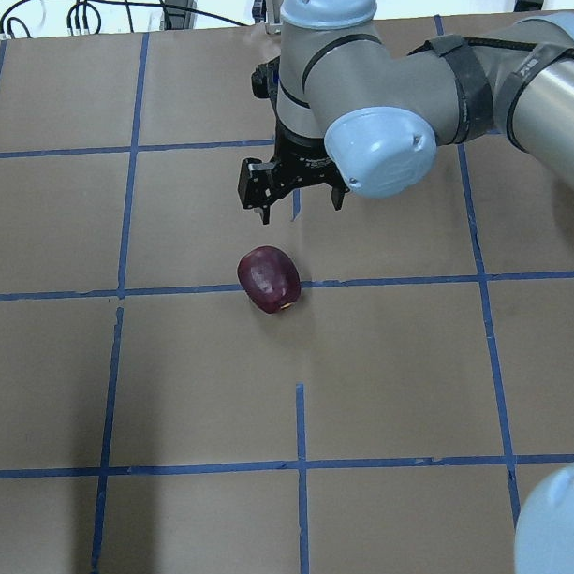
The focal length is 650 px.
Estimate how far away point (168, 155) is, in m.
0.986
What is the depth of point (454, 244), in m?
0.899
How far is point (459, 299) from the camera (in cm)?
86.5
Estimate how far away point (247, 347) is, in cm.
85.3
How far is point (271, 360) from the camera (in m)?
0.841
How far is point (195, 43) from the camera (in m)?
1.079
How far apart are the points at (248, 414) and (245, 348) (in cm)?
8.8
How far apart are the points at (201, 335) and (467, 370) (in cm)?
34.5
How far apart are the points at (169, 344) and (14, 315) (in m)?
0.222
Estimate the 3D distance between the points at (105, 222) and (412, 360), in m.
0.475
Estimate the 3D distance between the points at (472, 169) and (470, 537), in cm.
50.3
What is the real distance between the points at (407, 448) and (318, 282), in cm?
24.5
